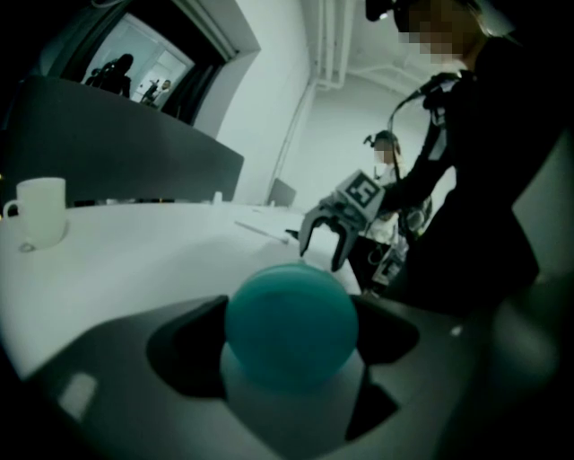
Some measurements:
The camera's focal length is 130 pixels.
Euclidean distance the teal bottle @ (291, 325) to pixel (304, 267) - 3 cm
estimated depth of pixel (225, 169) - 52 cm
estimated depth of the teal bottle @ (291, 325) - 6 cm
lens-to-pixel (291, 115) distance - 133 cm
pixel (337, 206) depth value - 25 cm
distance camera to pixel (223, 313) - 7 cm
camera proximity pixel (235, 154) vs pixel (256, 262) - pixel (256, 262)
